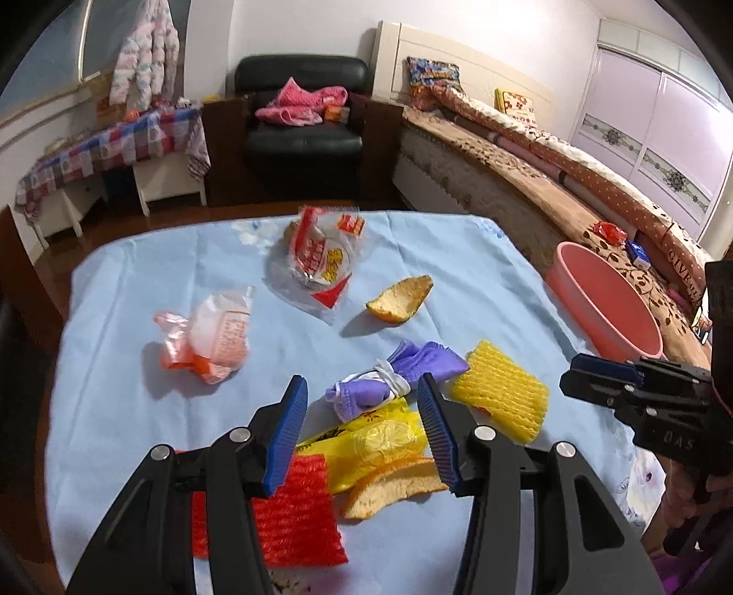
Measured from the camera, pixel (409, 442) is 14.4 cm away.
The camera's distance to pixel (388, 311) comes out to 21.8 cm.
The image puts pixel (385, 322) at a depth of 22.9 cm.
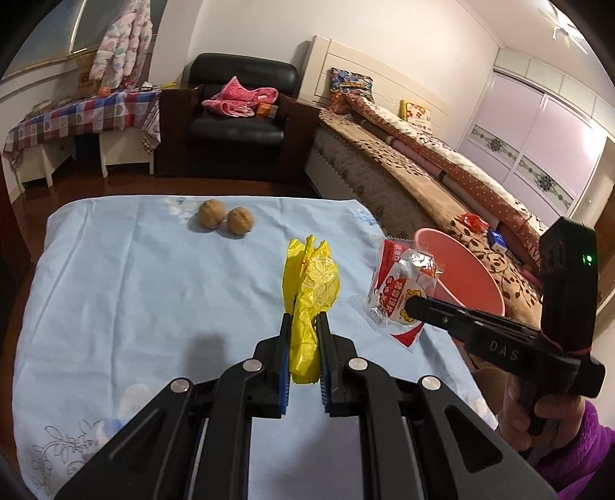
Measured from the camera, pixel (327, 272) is 14.0 cm away.
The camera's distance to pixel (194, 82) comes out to 117.8 cm.
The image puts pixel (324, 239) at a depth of 34.9 cm.
